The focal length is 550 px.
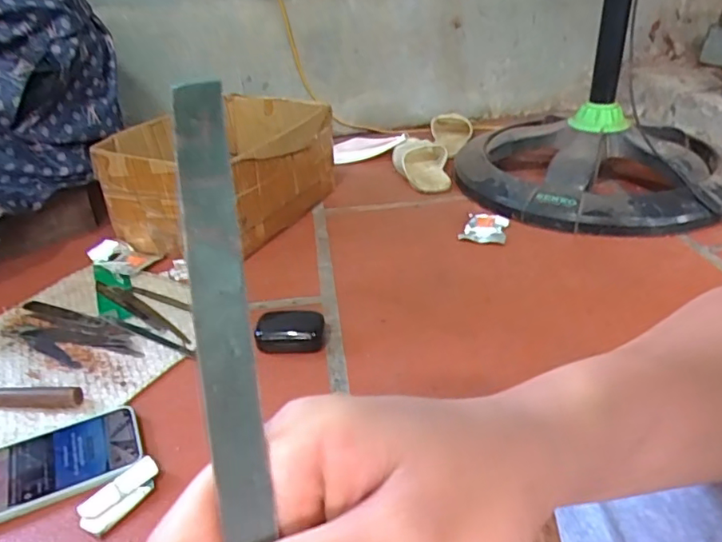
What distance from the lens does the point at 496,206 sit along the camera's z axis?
88.9 cm

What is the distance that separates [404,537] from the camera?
123 millimetres

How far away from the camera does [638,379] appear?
19.5cm

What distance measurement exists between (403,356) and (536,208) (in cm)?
38.5

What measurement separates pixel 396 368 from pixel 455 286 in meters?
0.18

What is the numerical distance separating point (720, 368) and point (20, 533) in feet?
1.65

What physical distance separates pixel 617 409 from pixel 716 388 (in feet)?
0.21

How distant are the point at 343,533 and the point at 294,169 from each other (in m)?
0.78

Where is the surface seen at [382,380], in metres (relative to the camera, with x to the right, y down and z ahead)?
(0.023, 0.113, 0.564)

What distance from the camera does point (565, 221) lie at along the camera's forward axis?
2.708 ft

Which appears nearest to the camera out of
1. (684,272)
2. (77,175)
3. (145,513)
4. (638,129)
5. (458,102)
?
(145,513)

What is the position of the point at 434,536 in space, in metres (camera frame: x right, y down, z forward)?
(0.017, 0.060, 0.124)

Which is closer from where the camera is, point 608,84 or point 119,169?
point 119,169

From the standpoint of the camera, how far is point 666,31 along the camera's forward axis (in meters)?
1.35

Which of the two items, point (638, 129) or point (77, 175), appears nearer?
point (77, 175)

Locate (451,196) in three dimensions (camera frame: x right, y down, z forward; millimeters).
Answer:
(160, -132, 968)

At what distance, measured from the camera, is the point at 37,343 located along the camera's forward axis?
2.153 feet

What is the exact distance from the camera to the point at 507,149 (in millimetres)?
1007

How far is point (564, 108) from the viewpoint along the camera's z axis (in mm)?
1368

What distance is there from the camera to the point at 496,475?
5.47 inches

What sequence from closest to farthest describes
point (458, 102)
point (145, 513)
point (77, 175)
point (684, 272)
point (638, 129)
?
point (145, 513), point (684, 272), point (77, 175), point (638, 129), point (458, 102)

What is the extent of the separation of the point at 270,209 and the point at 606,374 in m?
0.68

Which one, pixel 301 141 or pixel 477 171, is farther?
pixel 477 171
